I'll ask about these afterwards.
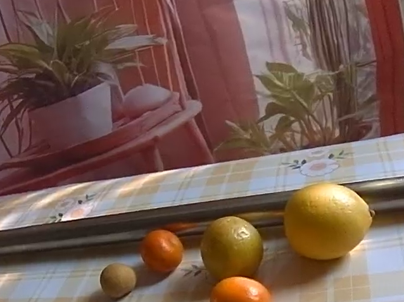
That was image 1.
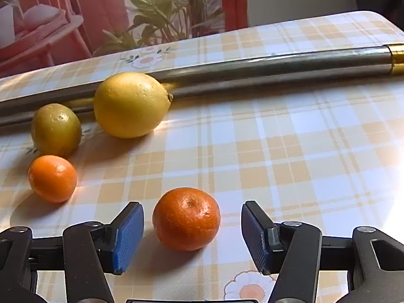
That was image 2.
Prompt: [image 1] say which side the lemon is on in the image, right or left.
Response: Right.

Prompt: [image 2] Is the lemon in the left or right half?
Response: Left.

